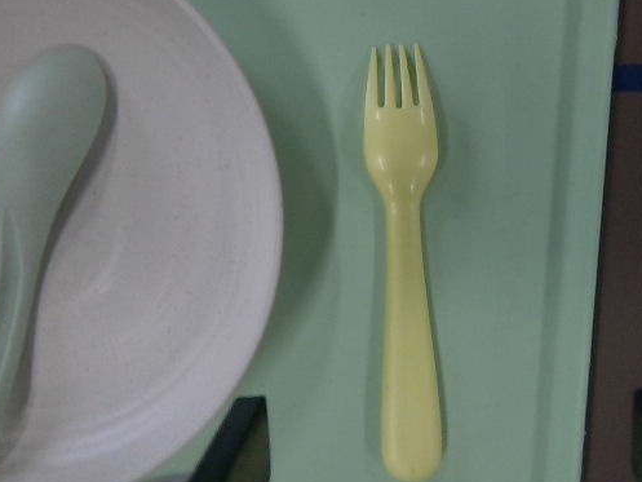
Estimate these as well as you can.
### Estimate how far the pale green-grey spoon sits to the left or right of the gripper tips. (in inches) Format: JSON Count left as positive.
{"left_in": 5.9}

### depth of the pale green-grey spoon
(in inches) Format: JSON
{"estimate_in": 9.1}

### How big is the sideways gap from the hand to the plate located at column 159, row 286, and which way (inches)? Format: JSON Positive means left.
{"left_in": 4.3}

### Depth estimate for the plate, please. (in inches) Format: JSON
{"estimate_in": 9.3}

